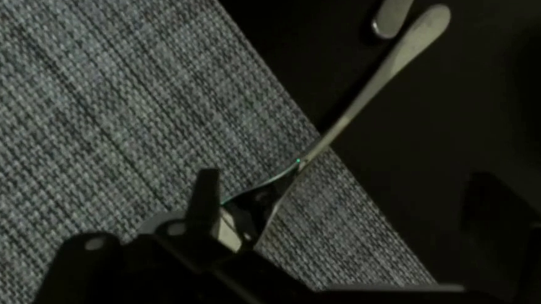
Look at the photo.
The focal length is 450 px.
1. Give the depth of the spot at x=338, y=189 relative to the camera. Roughly is fine.
about 7 in
2. How far from the camera would you say the silvery utensil at x=382, y=76 is? Roughly is fine.
about 8 in
3. Kindly provide the distance between the spot at x=229, y=30 and the silvery utensil at x=382, y=76. Roughly is fine.
about 3 in
4. Work out how far the spot at x=160, y=199 is from the camera's viewpoint. Roughly is fine.
about 7 in
5. Work out whether the spot at x=229, y=30 or the spot at x=34, y=246 is the more distant one.
the spot at x=229, y=30
6. depth of the spot at x=294, y=60
Roughly is fine.
about 7 in
7. Depth reading at the spot at x=420, y=60? Roughly is fine.
about 8 in
8. Could you estimate how far the spot at x=339, y=61 is from the camera? Roughly is fine.
about 8 in
